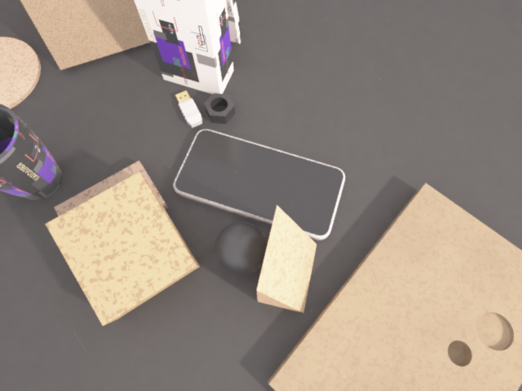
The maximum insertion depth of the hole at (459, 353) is 1.1 cm.
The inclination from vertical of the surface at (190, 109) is 90 degrees.
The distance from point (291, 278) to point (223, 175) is 11.4 cm.
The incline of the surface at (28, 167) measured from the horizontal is 86 degrees.
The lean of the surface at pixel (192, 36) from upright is 0 degrees.
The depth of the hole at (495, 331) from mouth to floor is 0.4 cm.
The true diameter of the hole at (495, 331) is 2.7 cm.
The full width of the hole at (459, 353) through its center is 1.8 cm.
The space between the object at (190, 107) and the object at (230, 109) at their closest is 0.7 cm.
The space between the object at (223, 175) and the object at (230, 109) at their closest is 1.1 cm.
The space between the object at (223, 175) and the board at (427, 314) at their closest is 3.5 cm.
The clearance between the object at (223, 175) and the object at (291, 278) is 0.4 cm.
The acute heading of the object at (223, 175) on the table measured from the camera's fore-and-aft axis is 71 degrees.
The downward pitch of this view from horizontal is 68 degrees.
